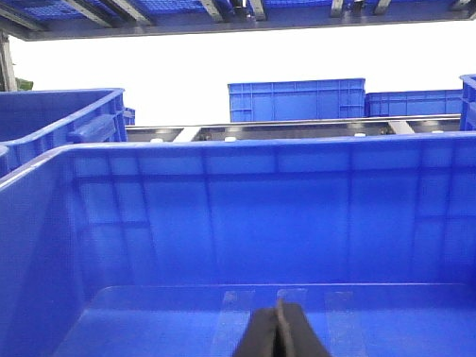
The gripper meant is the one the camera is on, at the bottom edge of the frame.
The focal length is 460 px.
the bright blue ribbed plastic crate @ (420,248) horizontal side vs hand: Right.
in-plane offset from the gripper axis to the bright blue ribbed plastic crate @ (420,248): 14.9 centimetres right / 12.8 centimetres down.
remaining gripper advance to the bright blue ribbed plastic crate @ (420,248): 33.3 centimetres.
